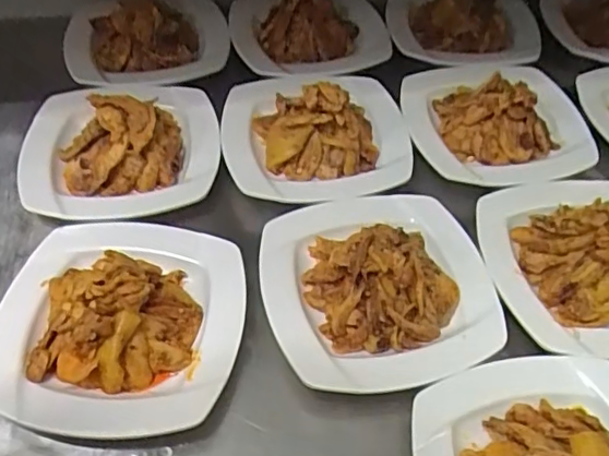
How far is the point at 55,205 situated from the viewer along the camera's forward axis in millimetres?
571

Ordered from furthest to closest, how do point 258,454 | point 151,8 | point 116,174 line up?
point 151,8 → point 116,174 → point 258,454

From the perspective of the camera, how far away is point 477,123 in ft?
2.081

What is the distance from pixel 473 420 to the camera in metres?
0.475

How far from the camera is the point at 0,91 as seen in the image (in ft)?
2.324

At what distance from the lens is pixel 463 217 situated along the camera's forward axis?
59.6cm

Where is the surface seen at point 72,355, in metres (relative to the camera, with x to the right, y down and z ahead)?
(-0.179, 0.098, 0.475)

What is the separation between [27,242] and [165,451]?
9.37 inches

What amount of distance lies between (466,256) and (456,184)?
77 millimetres

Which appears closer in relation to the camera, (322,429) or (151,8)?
(322,429)

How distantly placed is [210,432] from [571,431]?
0.888ft

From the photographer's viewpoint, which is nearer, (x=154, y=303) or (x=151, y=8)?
(x=154, y=303)

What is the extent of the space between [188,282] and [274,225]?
9.5 cm

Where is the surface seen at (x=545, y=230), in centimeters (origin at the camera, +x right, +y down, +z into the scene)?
(22.3, 0.3, 56.8)

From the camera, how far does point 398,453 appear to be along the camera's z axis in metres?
0.472

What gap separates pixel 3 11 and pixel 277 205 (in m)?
0.435

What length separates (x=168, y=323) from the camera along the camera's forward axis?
499 millimetres

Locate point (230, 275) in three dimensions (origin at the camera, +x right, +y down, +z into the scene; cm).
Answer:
(-6.4, 4.1, 53.4)

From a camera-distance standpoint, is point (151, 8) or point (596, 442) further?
point (151, 8)

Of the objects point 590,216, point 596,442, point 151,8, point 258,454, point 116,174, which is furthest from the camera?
point 151,8

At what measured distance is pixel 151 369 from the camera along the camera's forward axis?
1.597 ft

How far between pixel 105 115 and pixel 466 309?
0.373 m

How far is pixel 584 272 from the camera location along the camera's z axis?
20.75 inches
